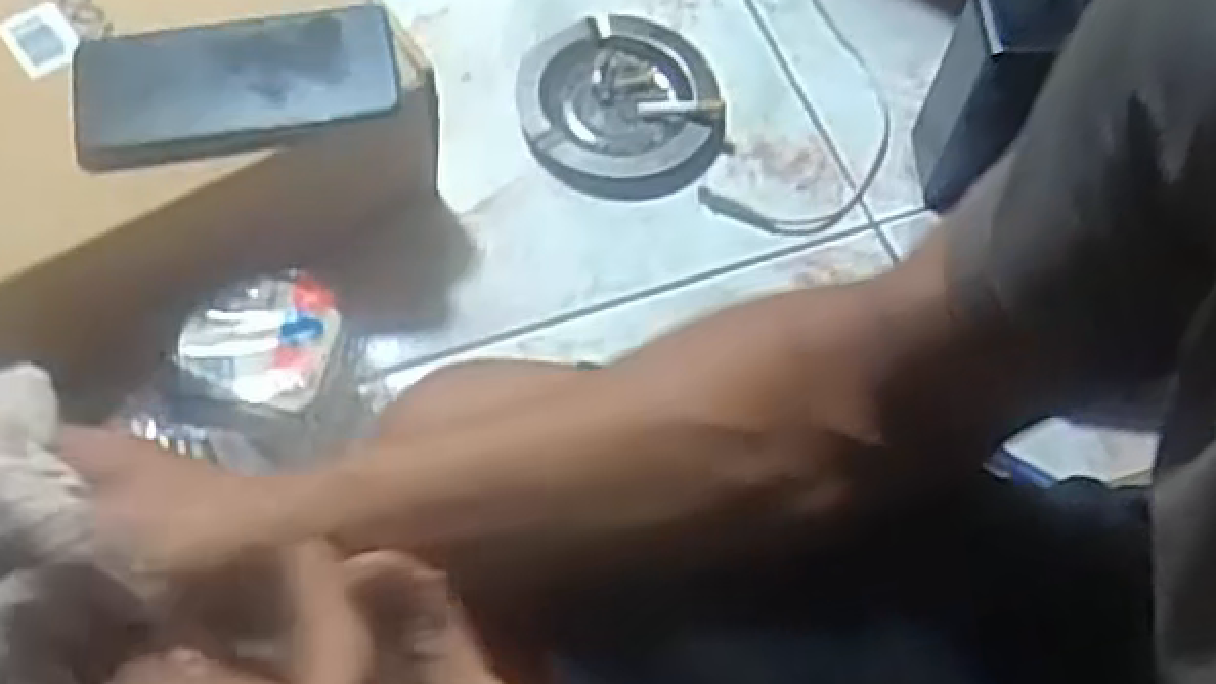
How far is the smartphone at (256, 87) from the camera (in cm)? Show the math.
Opposite edges: (71, 110), (400, 68)
Real size parallel to the image plane ~ 16.4 cm
Apparent size = sqrt((400 - 71)**2 + (110 - 68)**2) = 332 px
Focal length ~ 1310 px
Distance = focal length * real size / apparent size = 1310 * 16.4 / 332 = 64.7 cm
